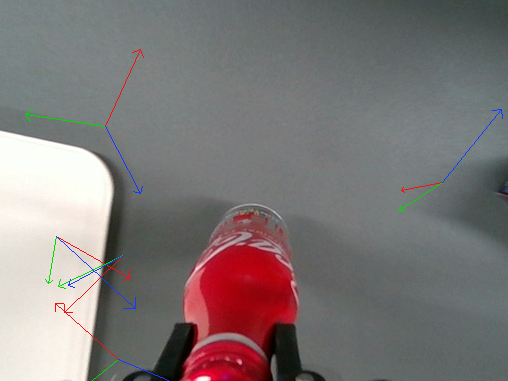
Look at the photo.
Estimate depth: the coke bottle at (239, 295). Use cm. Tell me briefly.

It's about 16.0 centimetres away.

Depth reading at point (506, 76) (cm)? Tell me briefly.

About 33.9 centimetres from the camera.

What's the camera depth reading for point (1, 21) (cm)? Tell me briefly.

It's about 34.2 centimetres away.

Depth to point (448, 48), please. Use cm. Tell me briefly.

Looks like 33.7 centimetres.

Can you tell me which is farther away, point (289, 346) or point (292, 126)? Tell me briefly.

Farther: point (292, 126)

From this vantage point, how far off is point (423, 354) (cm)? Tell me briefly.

Depth: 38.0 centimetres.

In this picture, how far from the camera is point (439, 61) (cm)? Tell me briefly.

Somewhere near 33.9 centimetres.

